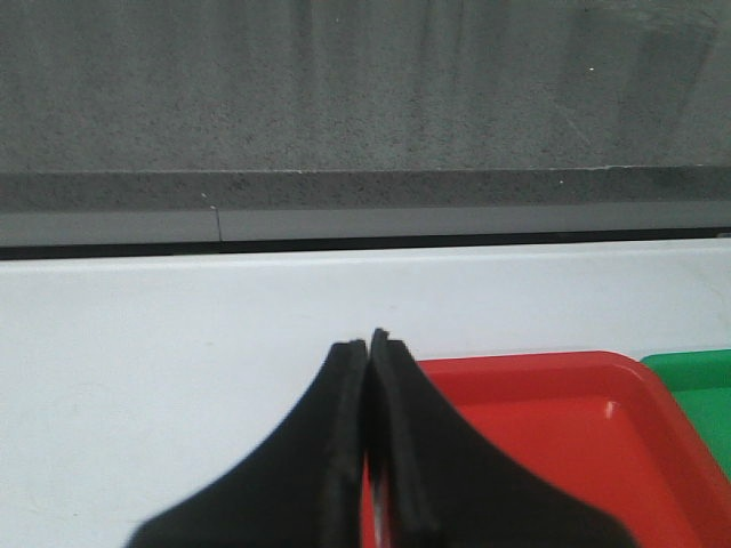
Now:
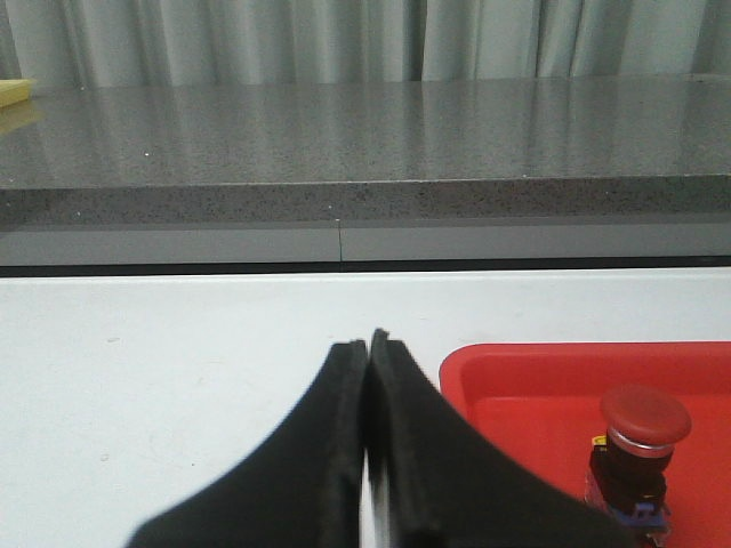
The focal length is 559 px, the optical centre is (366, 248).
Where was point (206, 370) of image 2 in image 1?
[78, 394]
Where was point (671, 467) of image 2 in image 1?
hidden
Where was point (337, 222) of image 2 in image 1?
[212, 208]
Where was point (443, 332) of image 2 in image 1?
[321, 332]
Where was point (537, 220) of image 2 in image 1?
[414, 206]
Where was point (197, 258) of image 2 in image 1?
[57, 242]
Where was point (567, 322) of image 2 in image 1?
[434, 315]
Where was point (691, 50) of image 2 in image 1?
out of view
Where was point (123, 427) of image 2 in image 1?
out of view
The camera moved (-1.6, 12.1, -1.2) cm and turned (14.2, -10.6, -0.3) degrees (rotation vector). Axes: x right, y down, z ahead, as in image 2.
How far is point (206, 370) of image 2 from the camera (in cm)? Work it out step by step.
Same point in image 1: (78, 394)
Lens distortion: small
Without the rotation = (78, 394) rotated by (-14.2, 10.6, 0.3) degrees = (177, 536)
Shift in y = 536 - 370 = 166 px
Pixels from centre = 536 - 248 = 288 px
Depth = (focal length * move down - pixels from centre * move ahead) / shift = (559 * 12.1 - 288 * (-1.2)) / 166 = (6763.9 - (-345.6)) / 166 = 7109.5 / 166 = 42.8 cm
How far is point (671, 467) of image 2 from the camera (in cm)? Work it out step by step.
Same point in image 1: hidden, so can't triangulate
Estimated depth ≈ 32.7 cm
